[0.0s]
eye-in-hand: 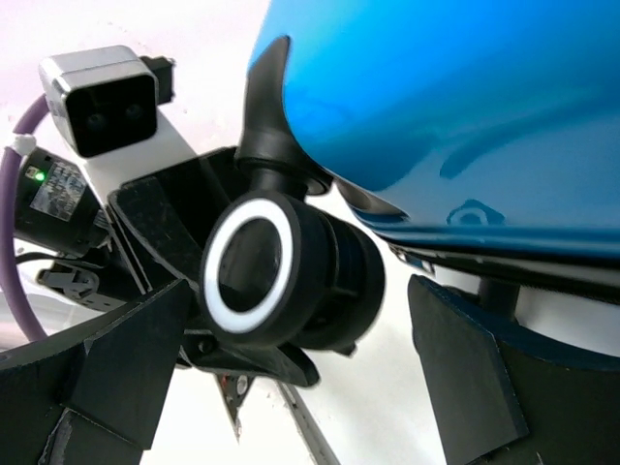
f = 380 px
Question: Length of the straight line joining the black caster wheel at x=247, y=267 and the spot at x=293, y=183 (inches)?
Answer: 1.8 in

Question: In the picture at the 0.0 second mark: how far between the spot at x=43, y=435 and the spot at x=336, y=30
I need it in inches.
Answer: 4.6 in

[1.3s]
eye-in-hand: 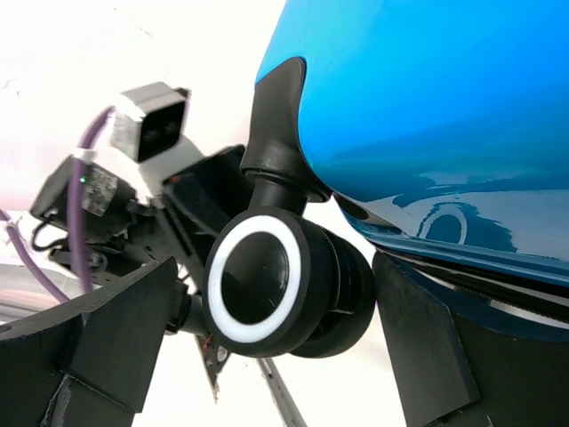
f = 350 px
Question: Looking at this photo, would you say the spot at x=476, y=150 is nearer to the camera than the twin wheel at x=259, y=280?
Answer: Yes

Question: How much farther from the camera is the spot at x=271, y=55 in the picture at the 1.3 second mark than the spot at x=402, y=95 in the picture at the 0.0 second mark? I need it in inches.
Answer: 2.4 in

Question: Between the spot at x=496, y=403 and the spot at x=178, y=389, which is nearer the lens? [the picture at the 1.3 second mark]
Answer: The spot at x=496, y=403

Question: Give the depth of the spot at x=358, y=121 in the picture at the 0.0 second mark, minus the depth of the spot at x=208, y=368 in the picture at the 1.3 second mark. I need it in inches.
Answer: -17.5 in

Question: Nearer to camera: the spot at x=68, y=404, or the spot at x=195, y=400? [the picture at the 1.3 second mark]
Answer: The spot at x=68, y=404

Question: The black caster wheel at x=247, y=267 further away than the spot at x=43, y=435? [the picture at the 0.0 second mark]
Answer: Yes

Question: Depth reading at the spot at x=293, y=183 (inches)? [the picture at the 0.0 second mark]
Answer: 6.3 in

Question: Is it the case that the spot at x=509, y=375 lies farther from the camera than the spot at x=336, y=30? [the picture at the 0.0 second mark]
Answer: No

